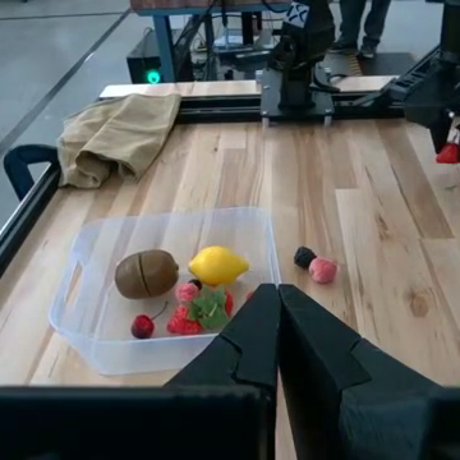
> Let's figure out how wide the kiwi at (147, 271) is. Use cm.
6.5
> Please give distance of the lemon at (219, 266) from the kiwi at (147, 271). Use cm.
7.4
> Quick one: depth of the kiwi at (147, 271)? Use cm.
42.6
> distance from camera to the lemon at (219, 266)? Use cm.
42.7
